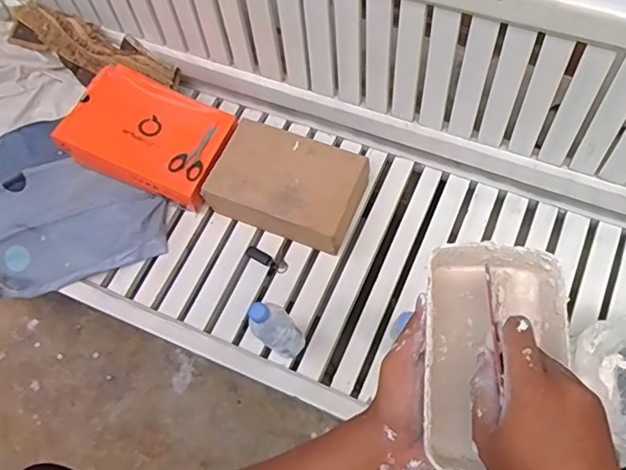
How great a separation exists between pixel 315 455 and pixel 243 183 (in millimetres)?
791

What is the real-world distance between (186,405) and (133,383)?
17.0 cm

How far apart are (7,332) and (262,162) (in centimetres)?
109.4

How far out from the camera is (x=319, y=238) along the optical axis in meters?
1.092

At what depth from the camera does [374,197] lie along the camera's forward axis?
119.9 centimetres

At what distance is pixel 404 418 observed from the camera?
392 mm

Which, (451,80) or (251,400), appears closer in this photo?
(451,80)

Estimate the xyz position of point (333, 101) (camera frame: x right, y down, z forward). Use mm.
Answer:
(50, -302, 1163)

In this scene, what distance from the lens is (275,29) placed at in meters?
1.097

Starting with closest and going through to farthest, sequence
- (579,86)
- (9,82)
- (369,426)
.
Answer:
(369,426), (579,86), (9,82)

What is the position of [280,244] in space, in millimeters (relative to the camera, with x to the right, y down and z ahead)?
(-70, 22, 1184)

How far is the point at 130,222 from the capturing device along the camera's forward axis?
1.216 metres

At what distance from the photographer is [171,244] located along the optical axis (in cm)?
123.1

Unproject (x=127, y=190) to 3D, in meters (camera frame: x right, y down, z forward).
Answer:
(-0.421, -0.104, 1.234)

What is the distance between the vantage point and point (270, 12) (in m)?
1.063

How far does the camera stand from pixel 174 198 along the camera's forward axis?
1198 mm

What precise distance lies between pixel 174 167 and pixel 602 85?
864mm

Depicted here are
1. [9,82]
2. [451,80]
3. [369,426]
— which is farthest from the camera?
[9,82]

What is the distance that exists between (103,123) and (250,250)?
0.434 metres

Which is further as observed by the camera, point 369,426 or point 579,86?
point 579,86

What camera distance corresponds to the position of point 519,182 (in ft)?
3.750

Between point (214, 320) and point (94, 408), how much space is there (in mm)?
637

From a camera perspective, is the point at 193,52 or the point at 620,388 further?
the point at 193,52
